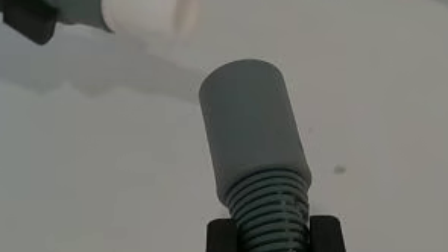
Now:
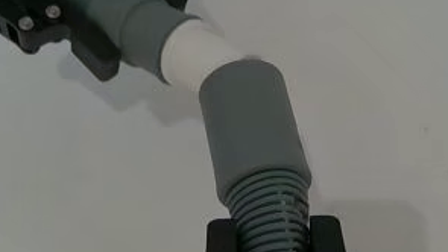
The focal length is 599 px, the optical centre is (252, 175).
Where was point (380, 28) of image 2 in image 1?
[255, 33]
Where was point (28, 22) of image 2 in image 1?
moved
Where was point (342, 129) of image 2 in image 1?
hidden
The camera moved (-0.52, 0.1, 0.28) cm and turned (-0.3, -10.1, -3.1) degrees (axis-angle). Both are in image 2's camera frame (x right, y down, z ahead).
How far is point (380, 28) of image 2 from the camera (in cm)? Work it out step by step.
In image 1: (255, 33)
Lens distortion: small
With the camera's turn undone = (255, 33) rotated by (0.3, 10.1, 3.1) degrees = (370, 30)
Disparity in x = 370 - 380 = -10 px
Pixels from centre = 370 - 252 = 118 px
Depth = (focal length × move right - pixels from centre × move ahead) / disparity = (599 × (-0.52) - 118 × 0.28) / (-10) = (-311.48 - 33.04) / (-10) = -344.52 / (-10) = 34.5 cm
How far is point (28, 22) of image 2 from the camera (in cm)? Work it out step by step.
In image 1: it moved, so can't triangulate
Estimated depth ≈ 20.0 cm
